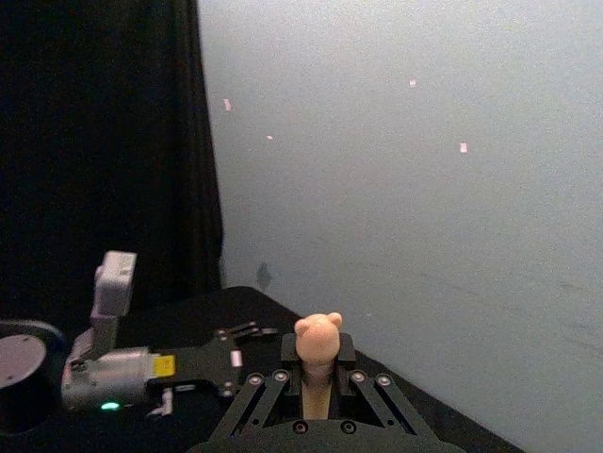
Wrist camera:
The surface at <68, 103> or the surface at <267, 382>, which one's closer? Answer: The surface at <267, 382>.
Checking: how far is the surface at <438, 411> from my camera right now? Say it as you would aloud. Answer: Fifty-one centimetres.
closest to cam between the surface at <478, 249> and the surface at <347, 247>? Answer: The surface at <478, 249>.
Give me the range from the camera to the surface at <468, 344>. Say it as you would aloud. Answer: Forty-nine centimetres.
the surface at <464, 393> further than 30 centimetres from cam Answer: Yes.
